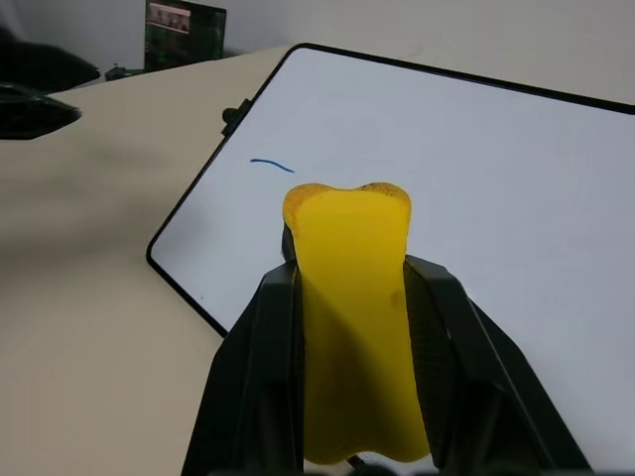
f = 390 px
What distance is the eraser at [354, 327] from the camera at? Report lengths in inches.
3.5 in
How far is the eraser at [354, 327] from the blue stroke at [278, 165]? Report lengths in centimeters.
18.2 cm
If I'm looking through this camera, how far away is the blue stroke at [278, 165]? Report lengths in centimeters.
25.6 cm
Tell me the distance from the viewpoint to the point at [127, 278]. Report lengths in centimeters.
27.3 cm
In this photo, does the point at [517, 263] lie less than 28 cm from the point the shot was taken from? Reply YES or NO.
YES
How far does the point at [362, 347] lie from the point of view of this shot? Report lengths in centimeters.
8.9 cm
